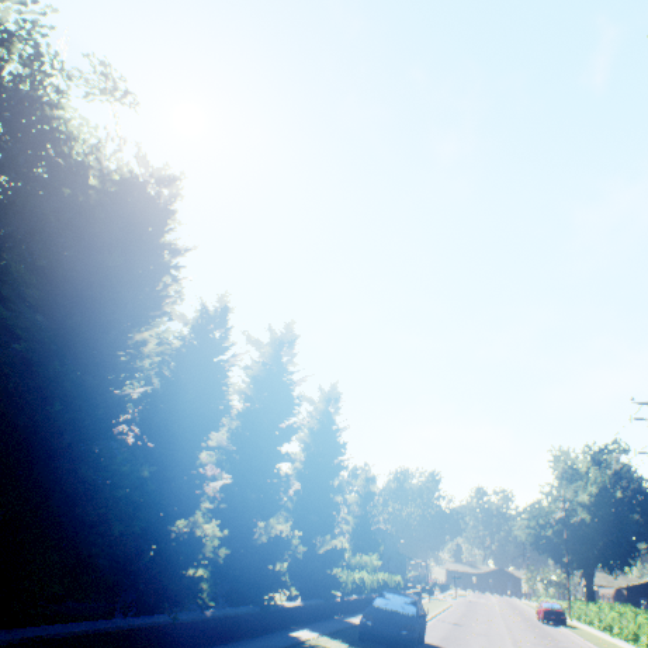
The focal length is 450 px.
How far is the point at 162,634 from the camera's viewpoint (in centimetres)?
961

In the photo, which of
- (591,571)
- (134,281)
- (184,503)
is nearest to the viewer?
(134,281)

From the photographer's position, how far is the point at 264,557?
1456 centimetres

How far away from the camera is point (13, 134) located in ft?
37.1

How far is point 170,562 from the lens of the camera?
1083 centimetres

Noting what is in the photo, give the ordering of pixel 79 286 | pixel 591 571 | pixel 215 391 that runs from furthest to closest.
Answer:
pixel 591 571
pixel 215 391
pixel 79 286

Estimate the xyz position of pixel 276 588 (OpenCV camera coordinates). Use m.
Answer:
(-1.53, 8.88, 14.72)

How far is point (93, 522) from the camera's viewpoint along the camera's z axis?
801 centimetres

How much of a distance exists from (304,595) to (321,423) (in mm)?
7491

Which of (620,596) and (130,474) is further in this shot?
(620,596)

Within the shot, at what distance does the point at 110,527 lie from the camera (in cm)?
889

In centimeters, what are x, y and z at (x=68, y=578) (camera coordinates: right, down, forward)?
(-461, 468, 839)

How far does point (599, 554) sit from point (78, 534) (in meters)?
67.1

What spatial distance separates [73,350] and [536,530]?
74.4m

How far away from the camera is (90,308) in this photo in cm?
930

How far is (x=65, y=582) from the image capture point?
8199 millimetres

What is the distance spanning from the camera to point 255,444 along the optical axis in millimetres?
15857

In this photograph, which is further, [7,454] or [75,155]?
[75,155]

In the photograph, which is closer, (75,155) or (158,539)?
(158,539)

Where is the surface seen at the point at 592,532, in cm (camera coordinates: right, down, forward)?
(3757, 2920, 5806)

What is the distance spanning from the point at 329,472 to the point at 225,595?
8147 mm

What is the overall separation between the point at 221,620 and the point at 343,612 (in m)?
11.9

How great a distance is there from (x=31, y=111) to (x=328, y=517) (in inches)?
699
